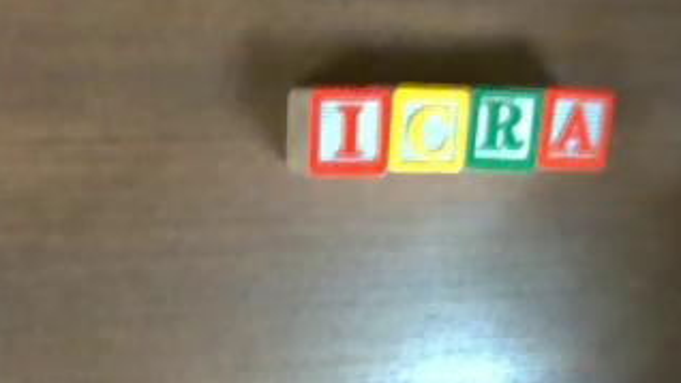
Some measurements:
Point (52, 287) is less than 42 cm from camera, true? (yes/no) yes
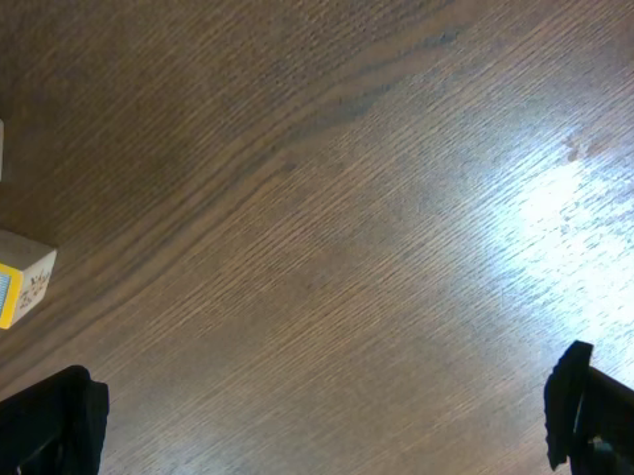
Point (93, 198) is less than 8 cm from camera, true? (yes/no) no
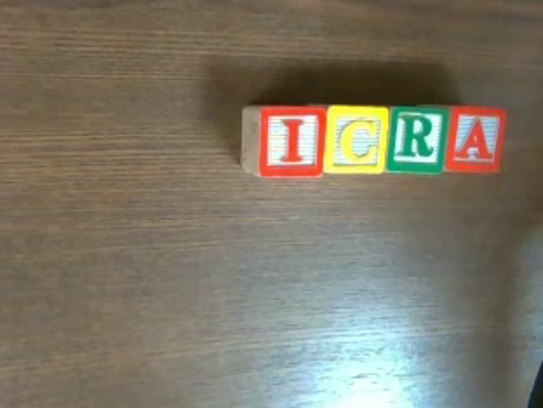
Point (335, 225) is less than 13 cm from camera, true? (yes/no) no
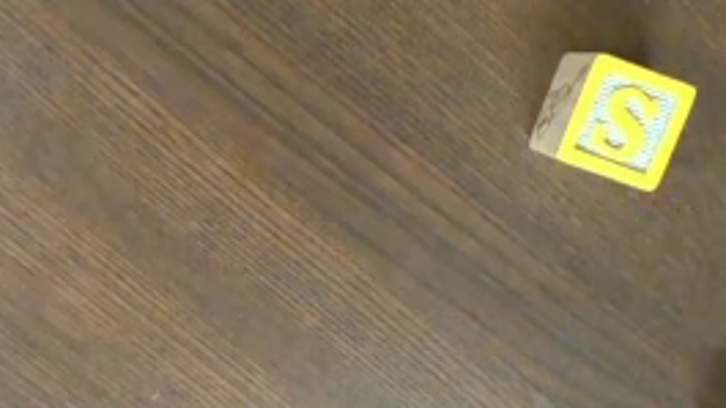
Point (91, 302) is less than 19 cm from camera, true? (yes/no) no
